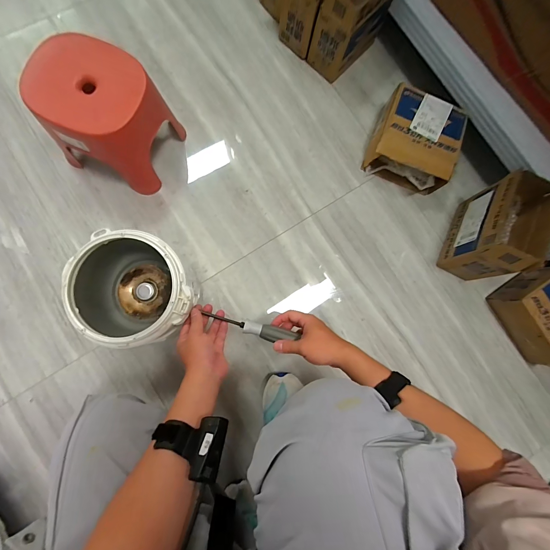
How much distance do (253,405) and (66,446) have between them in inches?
14.29

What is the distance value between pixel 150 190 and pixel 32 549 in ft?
2.12

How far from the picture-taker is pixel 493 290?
79.0cm

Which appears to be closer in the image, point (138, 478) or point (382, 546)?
point (382, 546)

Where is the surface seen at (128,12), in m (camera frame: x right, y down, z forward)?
(-0.393, -0.702, 0.771)

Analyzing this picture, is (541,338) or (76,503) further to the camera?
(541,338)

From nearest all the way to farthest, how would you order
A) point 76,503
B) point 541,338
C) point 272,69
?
point 76,503
point 541,338
point 272,69

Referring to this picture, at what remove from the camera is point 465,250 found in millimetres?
675

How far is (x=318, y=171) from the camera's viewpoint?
0.77 meters

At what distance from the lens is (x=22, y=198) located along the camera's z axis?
0.68 meters

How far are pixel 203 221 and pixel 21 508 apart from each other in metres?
0.72

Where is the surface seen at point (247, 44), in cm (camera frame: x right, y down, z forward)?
(-7.6, -63.9, 80.0)

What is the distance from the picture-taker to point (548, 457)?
72.4 centimetres

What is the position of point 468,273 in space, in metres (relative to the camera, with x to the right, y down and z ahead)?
(0.497, -0.003, 0.741)

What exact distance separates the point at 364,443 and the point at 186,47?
970 millimetres

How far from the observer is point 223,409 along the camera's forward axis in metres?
0.65

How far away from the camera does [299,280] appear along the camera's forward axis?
72.0 centimetres

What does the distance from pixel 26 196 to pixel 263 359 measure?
0.68 metres

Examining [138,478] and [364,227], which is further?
[364,227]

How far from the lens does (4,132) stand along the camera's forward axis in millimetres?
699

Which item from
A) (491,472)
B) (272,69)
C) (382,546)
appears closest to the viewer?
(382,546)

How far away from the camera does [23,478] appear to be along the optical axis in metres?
0.61

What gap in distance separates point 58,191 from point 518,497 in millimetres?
951
